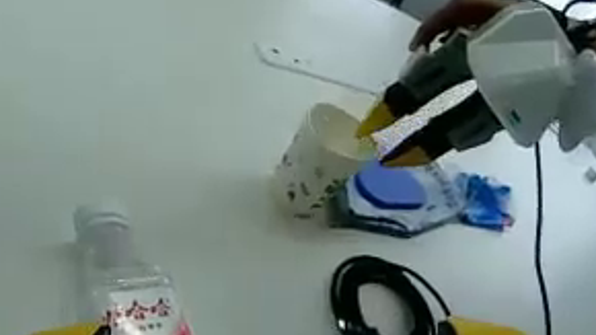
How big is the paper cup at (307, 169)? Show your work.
Real size ~ 9.9 cm
Opposite edges: (278, 200), (357, 118)
Apparent size = sqrt((357 - 278)**2 + (200 - 118)**2) = 114 px
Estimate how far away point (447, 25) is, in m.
0.29
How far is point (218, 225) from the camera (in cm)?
32.1
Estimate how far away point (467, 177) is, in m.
0.54
